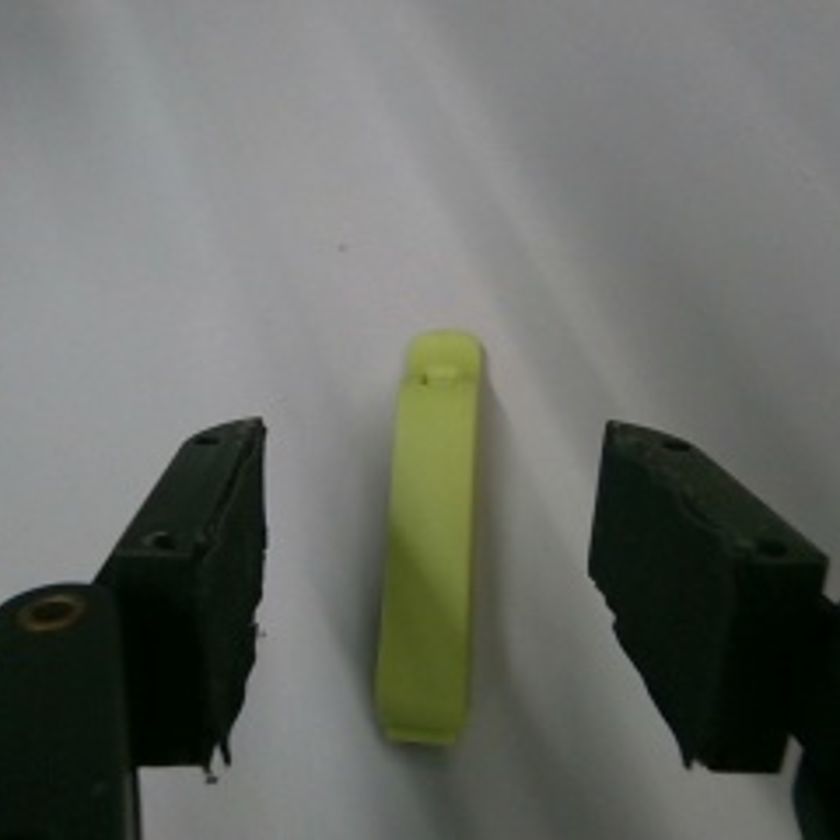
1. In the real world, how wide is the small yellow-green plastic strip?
About 0.5 inches
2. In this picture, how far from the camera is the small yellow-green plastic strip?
About 4.9 inches
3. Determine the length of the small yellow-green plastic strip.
About 2.7 inches
